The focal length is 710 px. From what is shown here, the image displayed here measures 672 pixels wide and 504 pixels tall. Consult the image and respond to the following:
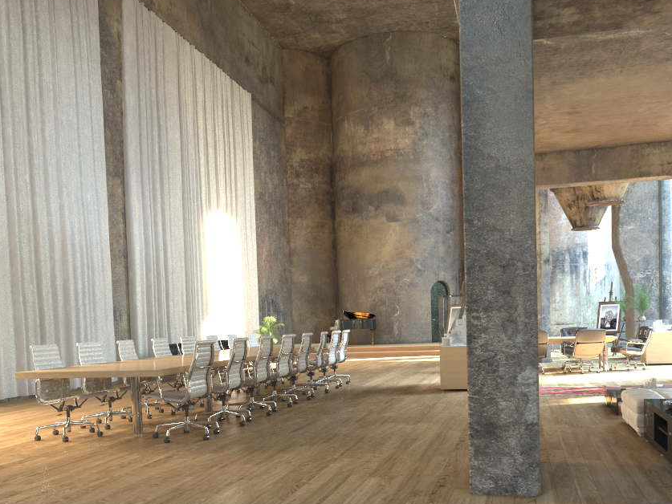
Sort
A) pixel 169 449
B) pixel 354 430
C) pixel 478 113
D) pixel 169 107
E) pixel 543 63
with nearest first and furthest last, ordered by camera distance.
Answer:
pixel 478 113 < pixel 169 449 < pixel 354 430 < pixel 543 63 < pixel 169 107

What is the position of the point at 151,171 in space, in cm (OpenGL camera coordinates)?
(-435, 186, -1722)

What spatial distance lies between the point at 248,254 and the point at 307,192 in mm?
5975

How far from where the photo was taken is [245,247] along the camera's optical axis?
22493mm

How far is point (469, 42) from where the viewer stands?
185 inches

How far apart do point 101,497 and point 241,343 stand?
3672 millimetres

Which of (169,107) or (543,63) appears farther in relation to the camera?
(169,107)

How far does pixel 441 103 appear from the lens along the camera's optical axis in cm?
2709

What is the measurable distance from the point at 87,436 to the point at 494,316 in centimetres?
508

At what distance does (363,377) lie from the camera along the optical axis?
14608 millimetres

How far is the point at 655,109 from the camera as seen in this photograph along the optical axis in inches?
384

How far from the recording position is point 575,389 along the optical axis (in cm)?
1064

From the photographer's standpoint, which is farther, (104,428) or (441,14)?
(441,14)

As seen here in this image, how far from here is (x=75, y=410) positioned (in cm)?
1021

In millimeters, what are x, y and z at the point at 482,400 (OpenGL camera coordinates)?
(950, -954, -4457)

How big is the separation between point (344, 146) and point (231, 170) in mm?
6945

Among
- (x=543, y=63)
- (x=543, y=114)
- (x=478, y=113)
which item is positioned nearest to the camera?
(x=478, y=113)

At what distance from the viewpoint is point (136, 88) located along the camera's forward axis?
55.1ft

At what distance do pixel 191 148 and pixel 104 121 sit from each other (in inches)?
150

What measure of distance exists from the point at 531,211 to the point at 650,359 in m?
12.5

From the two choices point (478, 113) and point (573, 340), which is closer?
point (478, 113)

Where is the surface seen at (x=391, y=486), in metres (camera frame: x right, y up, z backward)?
(0.38, -1.62, -4.71)

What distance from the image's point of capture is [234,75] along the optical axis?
2325 cm
